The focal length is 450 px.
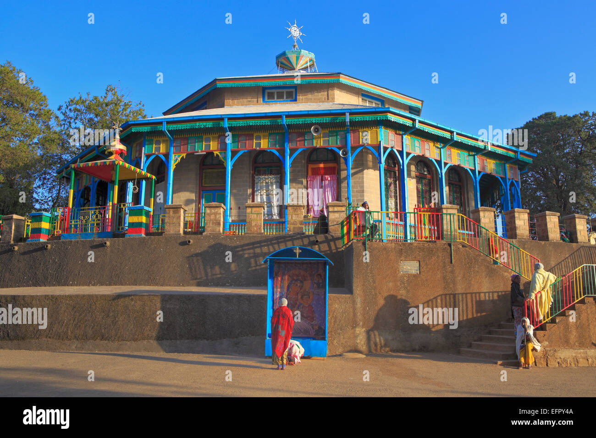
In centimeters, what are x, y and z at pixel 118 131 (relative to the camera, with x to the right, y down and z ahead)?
(-751, -367, 1872)

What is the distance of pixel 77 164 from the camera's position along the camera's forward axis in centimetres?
1573

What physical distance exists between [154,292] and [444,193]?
1264 centimetres

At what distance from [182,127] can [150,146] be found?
1723 mm

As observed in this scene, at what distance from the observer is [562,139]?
2625 cm

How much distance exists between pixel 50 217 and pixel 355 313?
461 inches

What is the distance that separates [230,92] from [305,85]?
3690mm

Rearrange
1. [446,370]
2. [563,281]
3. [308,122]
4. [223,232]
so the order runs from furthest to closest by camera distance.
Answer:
[308,122] > [223,232] > [563,281] > [446,370]

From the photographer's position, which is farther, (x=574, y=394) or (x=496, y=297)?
(x=496, y=297)

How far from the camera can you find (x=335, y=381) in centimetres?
744

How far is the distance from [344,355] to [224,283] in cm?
453

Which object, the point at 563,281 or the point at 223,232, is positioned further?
the point at 223,232

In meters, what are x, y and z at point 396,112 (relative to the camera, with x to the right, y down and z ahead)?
(3.80, -4.14, 17.30)

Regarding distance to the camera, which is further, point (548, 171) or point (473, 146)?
point (548, 171)

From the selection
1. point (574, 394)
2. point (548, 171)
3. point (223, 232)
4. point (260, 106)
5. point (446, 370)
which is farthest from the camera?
point (548, 171)

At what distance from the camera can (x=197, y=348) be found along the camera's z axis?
10.3m

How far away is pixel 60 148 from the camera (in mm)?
27422

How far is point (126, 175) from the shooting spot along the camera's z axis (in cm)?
1717

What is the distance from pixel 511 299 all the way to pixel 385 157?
334 inches

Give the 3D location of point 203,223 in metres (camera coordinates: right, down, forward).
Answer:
(-3.38, 0.17, 16.06)

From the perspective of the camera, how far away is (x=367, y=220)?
11.8m

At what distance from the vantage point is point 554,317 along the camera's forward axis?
32.9 ft

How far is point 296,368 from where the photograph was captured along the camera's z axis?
8.48 m
